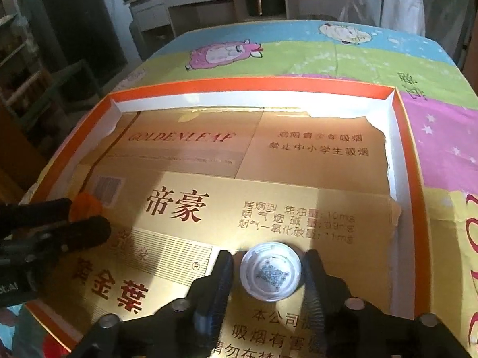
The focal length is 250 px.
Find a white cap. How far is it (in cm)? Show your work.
Position in the image: (270, 275)
Endpoints: (270, 241), (270, 302)
Apparent size = 302 - 241 = 61 px
True size ≈ 3.0 cm
Depth = focal length × true size / apparent size = 250 × 3.0 / 61 = 12.3 cm
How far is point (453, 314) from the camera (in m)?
0.10
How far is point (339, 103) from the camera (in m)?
0.19
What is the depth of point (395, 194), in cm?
14.2
